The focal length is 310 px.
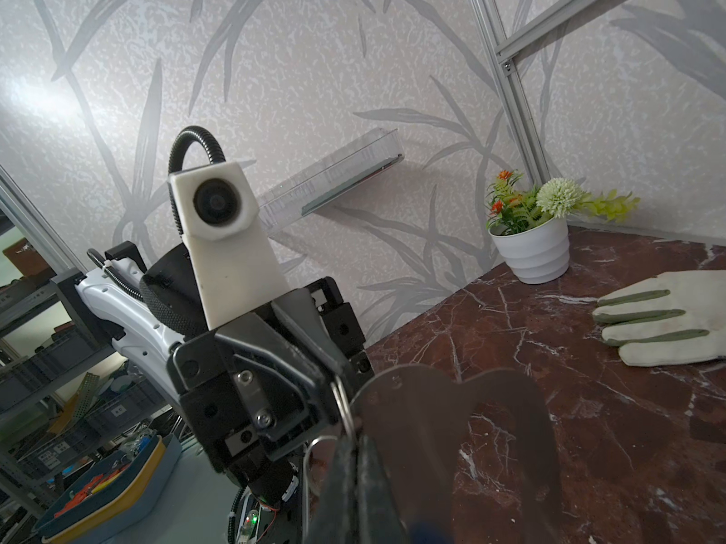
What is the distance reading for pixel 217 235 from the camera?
15.4cm

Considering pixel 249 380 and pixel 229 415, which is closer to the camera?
pixel 249 380

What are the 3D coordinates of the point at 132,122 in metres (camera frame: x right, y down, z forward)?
(-0.466, -0.283, 0.605)

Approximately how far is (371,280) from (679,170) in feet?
1.91

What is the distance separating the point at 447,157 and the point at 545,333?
16.88 inches

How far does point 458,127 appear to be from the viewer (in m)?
0.72

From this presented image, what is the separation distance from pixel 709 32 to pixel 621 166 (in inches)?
8.44

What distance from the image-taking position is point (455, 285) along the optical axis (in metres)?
0.82

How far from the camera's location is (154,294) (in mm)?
216

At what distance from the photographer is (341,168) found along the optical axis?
1.921ft

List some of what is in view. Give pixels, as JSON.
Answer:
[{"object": "silver wire ring", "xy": [341, 405]}]

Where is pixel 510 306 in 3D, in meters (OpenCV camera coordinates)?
(0.280, 0.061, 0.593)

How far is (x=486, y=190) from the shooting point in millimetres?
770

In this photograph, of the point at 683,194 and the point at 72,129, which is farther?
the point at 72,129

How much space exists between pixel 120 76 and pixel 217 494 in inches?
30.36

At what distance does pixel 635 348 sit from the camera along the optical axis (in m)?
0.39

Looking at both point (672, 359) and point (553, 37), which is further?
point (553, 37)

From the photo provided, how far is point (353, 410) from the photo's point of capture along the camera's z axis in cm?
9.9
